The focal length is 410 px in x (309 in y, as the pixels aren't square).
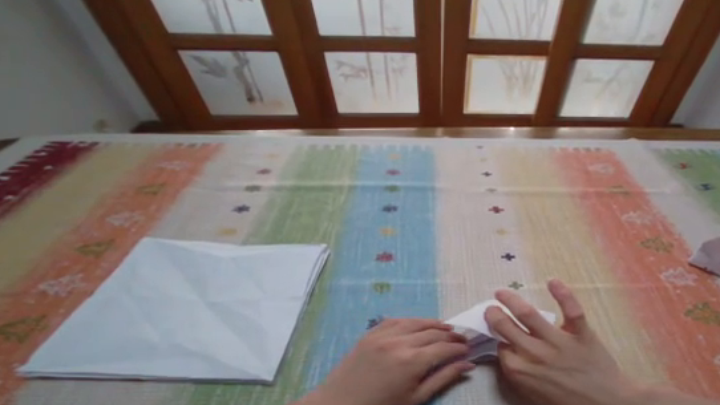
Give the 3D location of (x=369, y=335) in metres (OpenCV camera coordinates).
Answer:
(0.006, 0.143, 0.325)

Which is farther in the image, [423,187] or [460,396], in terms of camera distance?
[423,187]

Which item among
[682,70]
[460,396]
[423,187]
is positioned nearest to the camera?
[460,396]

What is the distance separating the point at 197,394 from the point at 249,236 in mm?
255

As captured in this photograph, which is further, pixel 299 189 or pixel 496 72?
pixel 496 72

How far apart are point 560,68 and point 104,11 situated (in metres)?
1.846

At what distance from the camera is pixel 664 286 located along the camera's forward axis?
0.389 metres

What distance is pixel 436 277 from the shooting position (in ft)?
1.463

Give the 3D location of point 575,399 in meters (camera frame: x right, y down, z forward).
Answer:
(0.147, 0.181, 0.235)

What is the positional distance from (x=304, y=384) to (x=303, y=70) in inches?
83.31

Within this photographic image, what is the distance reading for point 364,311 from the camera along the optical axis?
1.358 ft

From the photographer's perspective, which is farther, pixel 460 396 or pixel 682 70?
pixel 682 70

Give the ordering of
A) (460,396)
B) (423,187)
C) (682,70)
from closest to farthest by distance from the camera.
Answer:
(460,396)
(423,187)
(682,70)

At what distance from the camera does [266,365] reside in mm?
355

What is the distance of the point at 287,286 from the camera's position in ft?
1.440

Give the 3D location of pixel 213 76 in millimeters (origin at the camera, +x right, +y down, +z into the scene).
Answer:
(-599, -692, 2229)

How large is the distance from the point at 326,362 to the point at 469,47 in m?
2.049

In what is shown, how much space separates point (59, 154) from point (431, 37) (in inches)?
65.11

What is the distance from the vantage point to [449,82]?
2.160 m

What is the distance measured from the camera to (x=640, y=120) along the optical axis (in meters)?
2.164

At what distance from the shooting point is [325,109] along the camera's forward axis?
2342 millimetres

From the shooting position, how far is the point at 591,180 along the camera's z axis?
1.988 feet

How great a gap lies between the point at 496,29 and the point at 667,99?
102.4 centimetres
